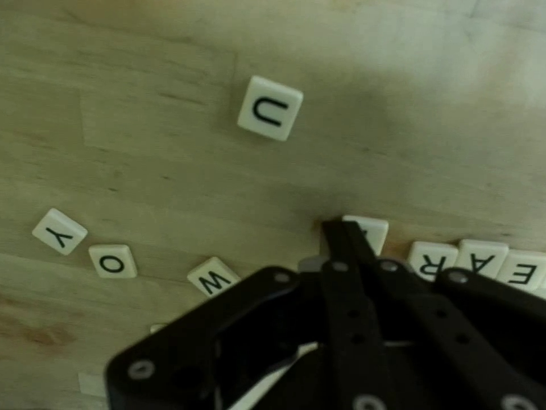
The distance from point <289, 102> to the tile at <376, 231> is seven centimetres.
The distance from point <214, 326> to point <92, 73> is ten centimetres.
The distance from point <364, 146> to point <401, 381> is nine centimetres.
